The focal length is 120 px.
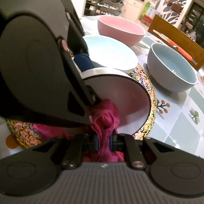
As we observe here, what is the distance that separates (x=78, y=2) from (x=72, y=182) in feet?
5.964

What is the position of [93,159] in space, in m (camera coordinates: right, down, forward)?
(-0.008, 0.053, 0.100)

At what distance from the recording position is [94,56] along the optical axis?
0.809 ft

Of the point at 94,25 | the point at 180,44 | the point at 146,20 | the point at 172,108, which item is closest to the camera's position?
the point at 172,108

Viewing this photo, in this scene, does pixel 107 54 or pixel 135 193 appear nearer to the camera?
pixel 135 193

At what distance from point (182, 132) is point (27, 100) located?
295 millimetres

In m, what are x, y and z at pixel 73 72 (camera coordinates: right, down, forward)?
(-0.019, -0.020, 0.074)

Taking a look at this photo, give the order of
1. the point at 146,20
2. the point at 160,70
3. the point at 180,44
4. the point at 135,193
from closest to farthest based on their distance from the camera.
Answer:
the point at 135,193 < the point at 160,70 < the point at 180,44 < the point at 146,20

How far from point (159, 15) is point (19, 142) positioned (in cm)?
283.3

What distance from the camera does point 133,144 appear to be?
7.9cm

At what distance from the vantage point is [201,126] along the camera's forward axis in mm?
249

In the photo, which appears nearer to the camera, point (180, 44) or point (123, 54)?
point (123, 54)

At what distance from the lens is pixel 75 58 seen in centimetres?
11.8

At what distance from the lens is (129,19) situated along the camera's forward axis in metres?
2.050

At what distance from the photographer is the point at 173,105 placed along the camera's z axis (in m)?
0.263

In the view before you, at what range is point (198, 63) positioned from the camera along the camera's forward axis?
472 mm

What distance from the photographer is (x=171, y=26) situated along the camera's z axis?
1.638 ft

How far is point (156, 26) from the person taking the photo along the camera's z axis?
1.815 feet

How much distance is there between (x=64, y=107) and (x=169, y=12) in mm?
2757

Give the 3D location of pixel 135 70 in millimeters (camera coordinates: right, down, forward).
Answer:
(85, -82, 285)

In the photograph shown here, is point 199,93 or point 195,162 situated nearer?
point 195,162

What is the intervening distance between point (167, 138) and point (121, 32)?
27.6 centimetres

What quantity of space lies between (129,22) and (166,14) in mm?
2344
